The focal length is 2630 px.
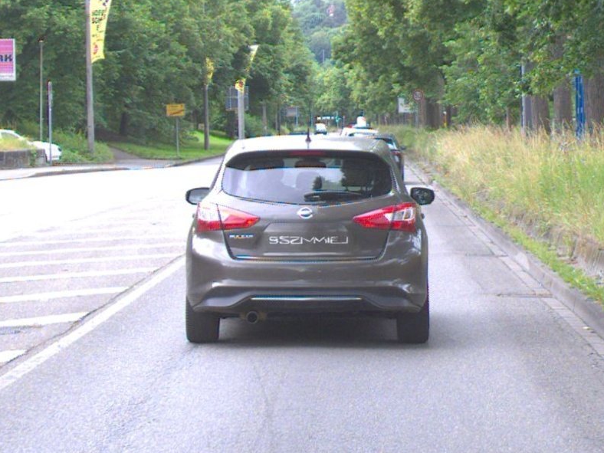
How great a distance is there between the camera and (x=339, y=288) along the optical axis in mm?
17836

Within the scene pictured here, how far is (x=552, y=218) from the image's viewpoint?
3695 cm

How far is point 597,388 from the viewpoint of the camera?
16.0m

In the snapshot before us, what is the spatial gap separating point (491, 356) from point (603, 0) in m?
26.2

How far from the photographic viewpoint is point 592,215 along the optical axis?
97.0 ft

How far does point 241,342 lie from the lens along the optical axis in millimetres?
19190

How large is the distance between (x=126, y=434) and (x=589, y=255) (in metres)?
16.1

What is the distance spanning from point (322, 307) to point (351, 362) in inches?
23.0

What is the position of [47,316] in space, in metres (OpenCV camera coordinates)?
(-2.08, 0.73, 21.44)

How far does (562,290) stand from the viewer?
25.9m

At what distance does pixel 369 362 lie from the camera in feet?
57.1

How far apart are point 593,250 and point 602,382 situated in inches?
492

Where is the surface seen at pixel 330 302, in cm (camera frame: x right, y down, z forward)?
(20, 51, 1789)

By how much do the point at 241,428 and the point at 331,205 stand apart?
4629 mm

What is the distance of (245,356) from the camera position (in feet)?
59.1

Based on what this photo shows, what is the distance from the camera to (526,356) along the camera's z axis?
1815 centimetres

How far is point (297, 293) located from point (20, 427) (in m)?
4.74

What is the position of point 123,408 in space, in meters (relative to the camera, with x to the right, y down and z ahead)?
(-0.98, 0.99, 14.43)
